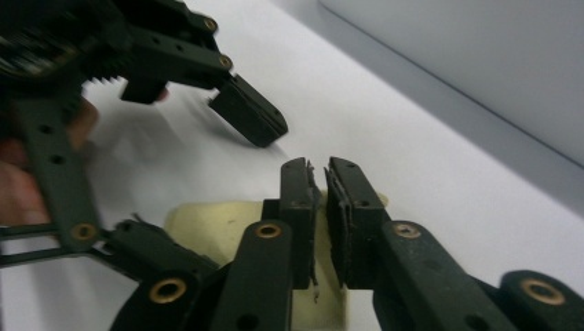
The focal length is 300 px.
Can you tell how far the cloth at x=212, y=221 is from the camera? 100 mm from the camera.
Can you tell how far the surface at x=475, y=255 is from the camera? 132 mm from the camera.
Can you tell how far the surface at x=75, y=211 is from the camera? 85 mm from the camera.
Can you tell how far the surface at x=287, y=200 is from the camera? 80 mm from the camera.
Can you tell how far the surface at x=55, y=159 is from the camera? 88 mm from the camera.
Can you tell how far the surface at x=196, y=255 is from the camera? 85 mm from the camera.
